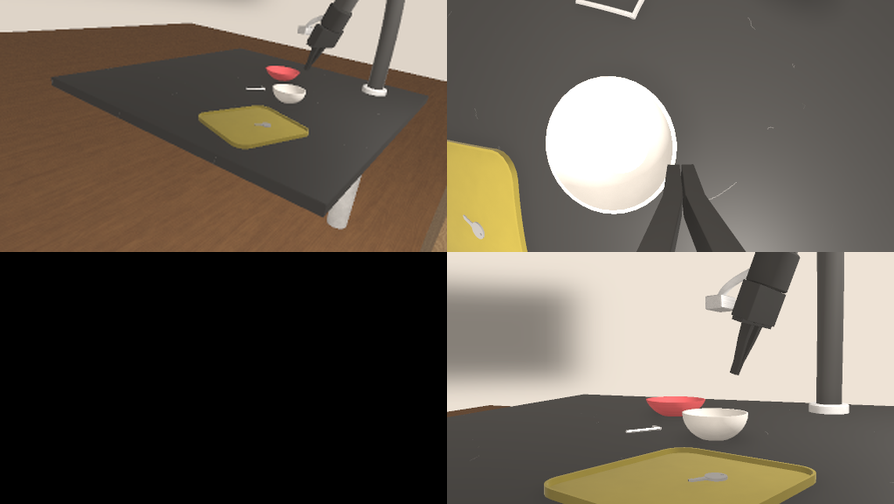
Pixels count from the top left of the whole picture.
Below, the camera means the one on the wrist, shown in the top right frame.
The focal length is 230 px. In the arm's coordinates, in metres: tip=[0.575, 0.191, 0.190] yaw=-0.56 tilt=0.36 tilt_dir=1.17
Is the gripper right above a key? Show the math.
Key: pixel (476, 228)
Going straight down, the gripper lands at: (678, 148)
Offset right in the picture: about -0.277 m
Offset up in the picture: about -0.123 m
Picture right, in the arm's axes = (cos(yaw), sin(yaw)) = (cos(-0.56), sin(-0.56)) = (0.847, -0.531)
Picture up, in the arm's axes = (-sin(yaw), cos(yaw)) = (0.531, 0.847)
Move = offset right * picture right + offset up * picture up = -0.277 * (0.847, -0.531) + (-0.123) * (0.531, 0.847) = (-0.300, 0.043) m
New position = tip + move = (0.575, 0.191) + (-0.300, 0.043) = (0.275, 0.234) m
Distance to move = sqrt((-0.300)^2 + 0.043^2) = 0.303 m
Lined up (within 0.02 m)? 0.303 >= 0.02, so no
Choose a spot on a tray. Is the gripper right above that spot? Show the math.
Tray: pixel (478, 198)
Going straight down, the gripper lands at: (678, 148)
Offset right in the picture: about -0.261 m
Offset up in the picture: about -0.076 m
Picture right, in the arm's axes = (cos(yaw), sin(yaw)) = (cos(-0.56), sin(-0.56)) = (0.847, -0.531)
Picture up, in the arm's axes = (-sin(yaw), cos(yaw)) = (0.531, 0.847)
Move = offset right * picture right + offset up * picture up = -0.261 * (0.847, -0.531) + (-0.076) * (0.531, 0.847) = (-0.261, 0.074) m
New position = tip + move = (0.575, 0.191) + (-0.261, 0.074) = (0.314, 0.265) m
Distance to move = sqrt((-0.261)^2 + 0.074^2) = 0.271 m
Lined up (within 0.02 m)? 0.271 >= 0.02, so no
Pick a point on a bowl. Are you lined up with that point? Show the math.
Bowl: pixel (611, 145)
Going straight down, the gripper lands at: (678, 148)
Offset right in the picture: about -0.063 m
Offset up in the picture: about 0.002 m
Picture right, in the arm's axes = (cos(yaw), sin(yaw)) = (cos(-0.56), sin(-0.56)) = (0.847, -0.531)
Picture up, in the arm's axes = (-sin(yaw), cos(yaw)) = (0.531, 0.847)
Move = offset right * picture right + offset up * picture up = -0.063 * (0.847, -0.531) + 0.002 * (0.531, 0.847) = (-0.052, 0.035) m
New position = tip + move = (0.575, 0.191) + (-0.052, 0.035) = (0.523, 0.226) m
Distance to move = sqrt((-0.052)^2 + 0.035^2) = 0.063 m
Lined up (within 0.02 m)? 0.063 >= 0.02, so no
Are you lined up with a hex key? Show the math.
Hex key: pixel (614, 9)
Going straight down, the gripper lands at: (678, 148)
Offset right in the picture: about -0.064 m
Offset up in the picture: about 0.134 m
Picture right, in the arm's axes = (cos(yaw), sin(yaw)) = (cos(-0.56), sin(-0.56)) = (0.847, -0.531)
Picture up, in the arm's axes = (-sin(yaw), cos(yaw)) = (0.531, 0.847)
Move = offset right * picture right + offset up * picture up = -0.064 * (0.847, -0.531) + 0.134 * (0.531, 0.847) = (0.017, 0.147) m
New position = tip + move = (0.575, 0.191) + (0.017, 0.147) = (0.592, 0.338) m
Distance to move = sqrt(0.017^2 + 0.147^2) = 0.148 m
Lined up (within 0.02 m)? 0.148 >= 0.02, so no
